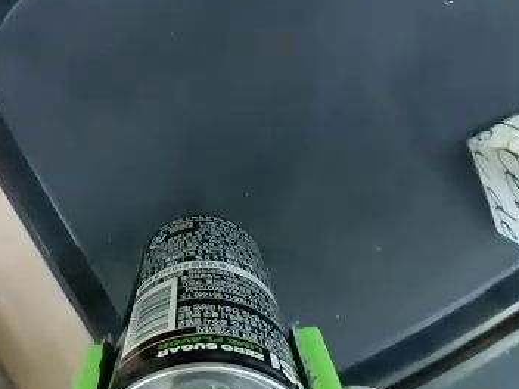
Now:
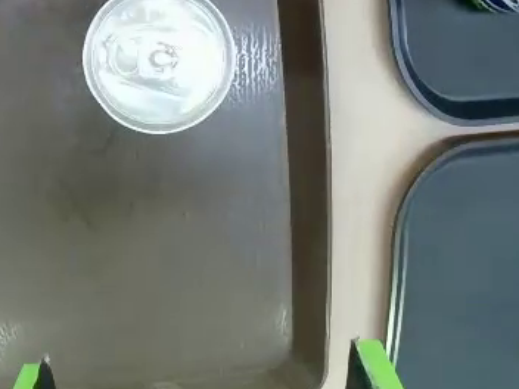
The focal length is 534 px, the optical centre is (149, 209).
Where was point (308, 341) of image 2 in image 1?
out of view
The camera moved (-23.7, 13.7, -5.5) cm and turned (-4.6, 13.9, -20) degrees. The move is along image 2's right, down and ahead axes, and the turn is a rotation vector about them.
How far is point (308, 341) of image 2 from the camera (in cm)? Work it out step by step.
Match in image 1: out of view, so can't triangulate
Depth by eye ≈ 35.9 cm
